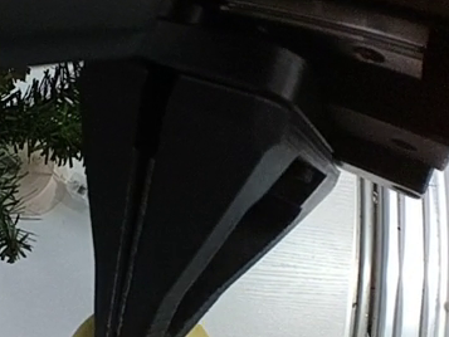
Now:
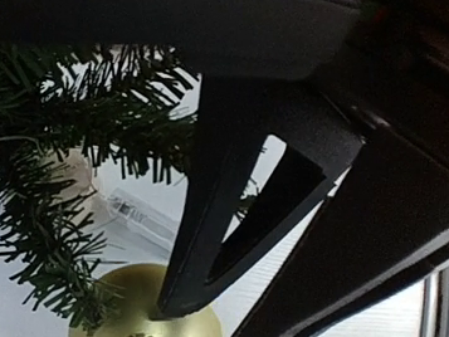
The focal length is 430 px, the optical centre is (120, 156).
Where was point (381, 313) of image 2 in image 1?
[315, 280]
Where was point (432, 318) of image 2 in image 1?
[365, 286]
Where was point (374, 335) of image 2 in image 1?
[308, 299]
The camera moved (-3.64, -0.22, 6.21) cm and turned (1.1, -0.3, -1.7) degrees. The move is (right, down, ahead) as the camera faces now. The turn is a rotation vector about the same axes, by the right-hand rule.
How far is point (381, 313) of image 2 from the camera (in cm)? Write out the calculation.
Match in image 1: (315, 280)
Lens distortion: too large to triangulate
Depth ≈ 29.1 cm
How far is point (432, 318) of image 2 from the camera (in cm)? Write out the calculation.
Match in image 1: (365, 286)
Lens distortion: too large to triangulate
Depth ≈ 28.1 cm
